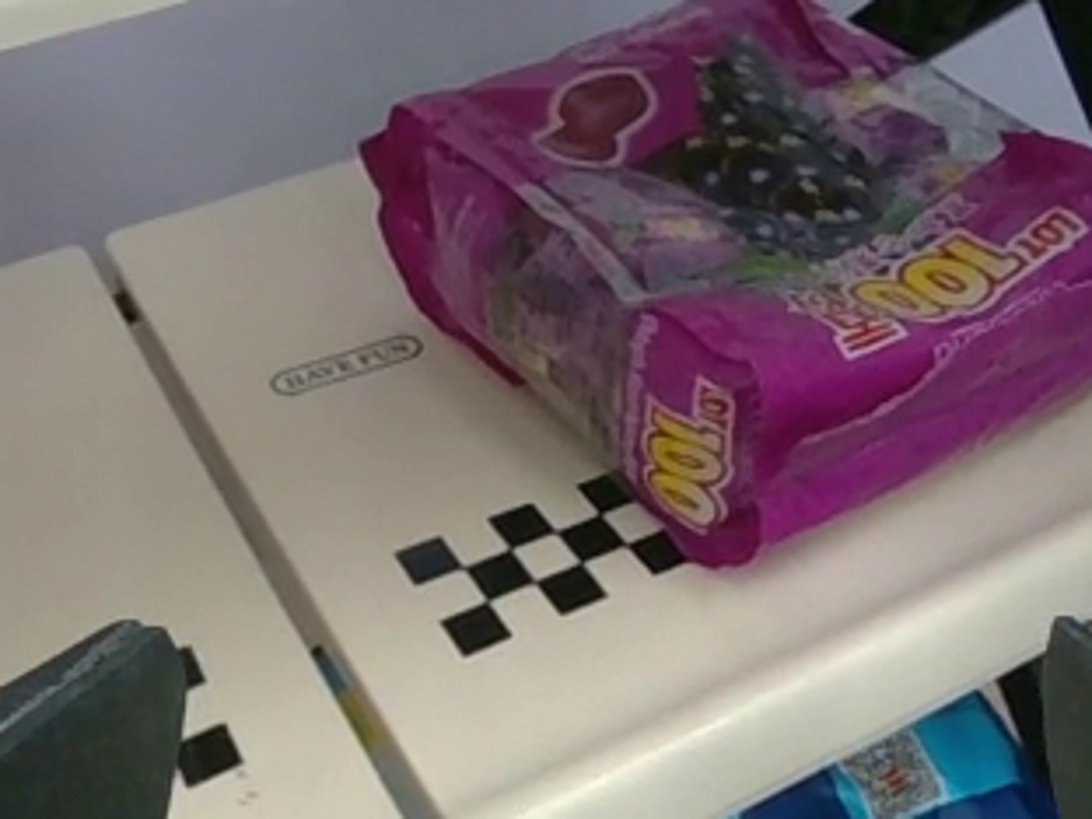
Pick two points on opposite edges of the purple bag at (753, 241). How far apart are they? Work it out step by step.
Actual size ≈ 14.6 cm
Edges: (503, 372), (1003, 112)
Size in pixels = √((1003 - 503)² + (372 - 112)²) = 564 px
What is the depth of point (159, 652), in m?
0.144
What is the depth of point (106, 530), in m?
0.359
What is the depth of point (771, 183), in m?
0.370
